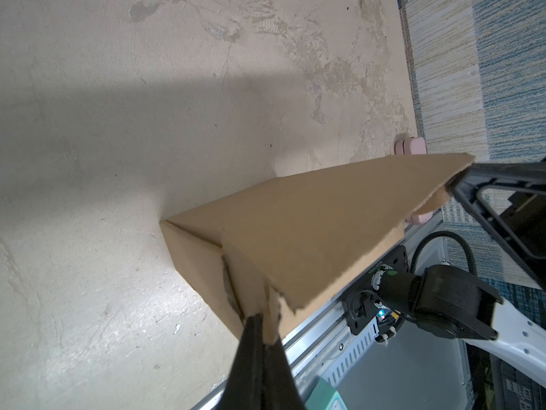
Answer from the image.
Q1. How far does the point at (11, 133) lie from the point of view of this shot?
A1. 161 millimeters

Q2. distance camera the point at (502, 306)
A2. 325 millimeters

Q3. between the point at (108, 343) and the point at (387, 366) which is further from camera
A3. the point at (387, 366)

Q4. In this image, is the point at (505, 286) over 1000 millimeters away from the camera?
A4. no

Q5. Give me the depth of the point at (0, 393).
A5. 160 millimeters

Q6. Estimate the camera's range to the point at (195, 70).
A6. 241 millimeters

